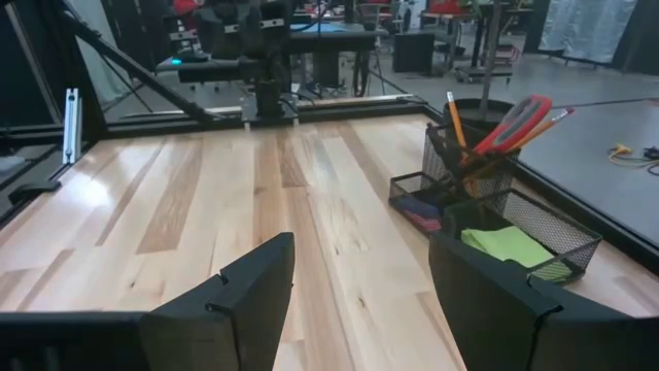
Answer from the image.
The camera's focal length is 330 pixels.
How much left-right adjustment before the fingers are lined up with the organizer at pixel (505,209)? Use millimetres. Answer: From here, 206 millimetres right.
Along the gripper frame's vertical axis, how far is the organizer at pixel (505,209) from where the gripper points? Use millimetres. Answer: Move 116 millimetres down.
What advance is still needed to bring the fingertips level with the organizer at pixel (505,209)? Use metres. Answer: That'd be 0.286 metres.
